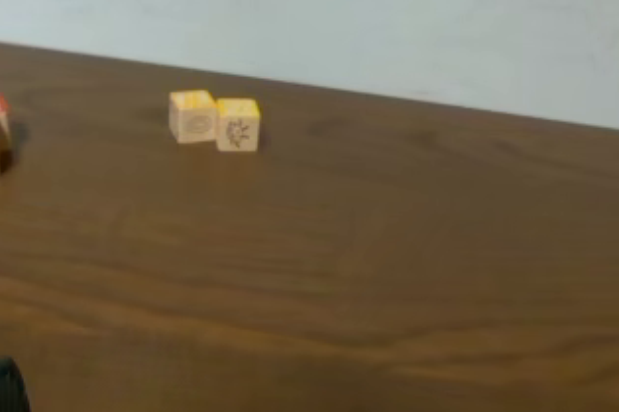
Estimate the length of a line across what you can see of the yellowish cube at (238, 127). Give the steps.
Physical size ≈ 3.8 cm
Edges: (238, 99), (238, 150)
Apparent size = 150 − 99 = 51 px
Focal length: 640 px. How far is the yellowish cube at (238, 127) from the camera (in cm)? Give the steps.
Distance from the camera = focal length × physical size ÷ apparent size = 640 × 3.8 ÷ 51 = 47.7 cm
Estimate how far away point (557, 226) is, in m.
0.451
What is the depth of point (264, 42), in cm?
58.5
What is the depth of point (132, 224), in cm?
38.8
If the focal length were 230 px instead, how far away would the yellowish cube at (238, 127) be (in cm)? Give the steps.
Distance from the camera = focal length × physical size ÷ apparent size = 230 × 3.8 ÷ 51 = 17.1 cm
